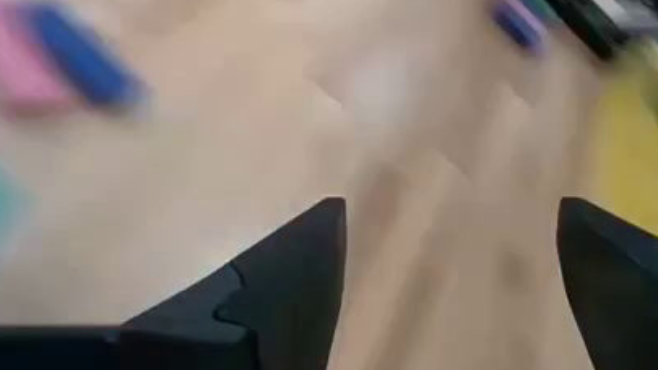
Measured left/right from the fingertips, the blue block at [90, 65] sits 20 cm left.
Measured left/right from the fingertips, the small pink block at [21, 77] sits 22 cm left.
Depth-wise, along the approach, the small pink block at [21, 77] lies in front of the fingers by 17 cm.
